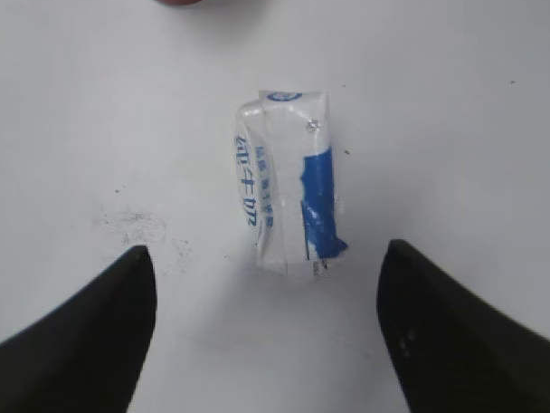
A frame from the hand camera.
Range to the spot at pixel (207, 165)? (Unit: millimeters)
257 mm from the camera.

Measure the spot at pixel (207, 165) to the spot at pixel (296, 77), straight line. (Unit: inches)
Roughly 2.8 in in a straight line.

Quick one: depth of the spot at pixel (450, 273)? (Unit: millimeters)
267 mm from the camera.

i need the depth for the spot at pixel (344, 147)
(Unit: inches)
10.2 in from the camera.

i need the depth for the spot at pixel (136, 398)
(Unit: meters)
I'd say 0.272 m.

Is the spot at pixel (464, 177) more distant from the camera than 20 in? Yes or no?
no

